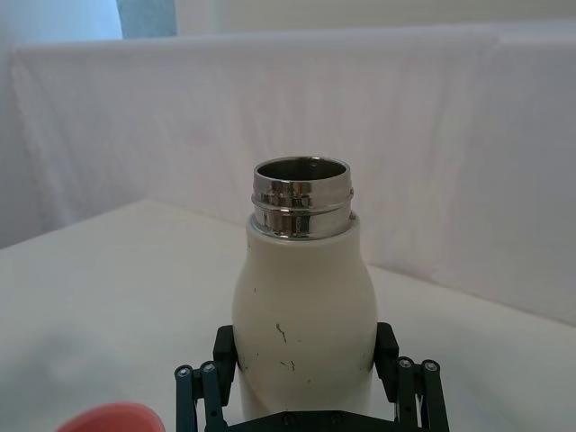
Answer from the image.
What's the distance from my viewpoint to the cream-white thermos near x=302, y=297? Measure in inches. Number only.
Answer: 5.3
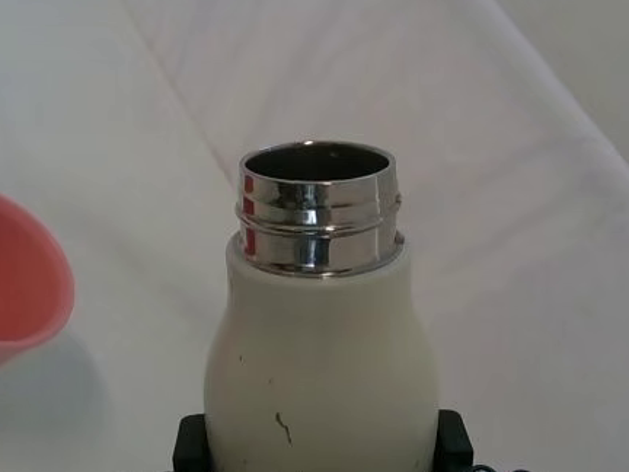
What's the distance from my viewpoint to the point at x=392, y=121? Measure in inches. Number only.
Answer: 20.5
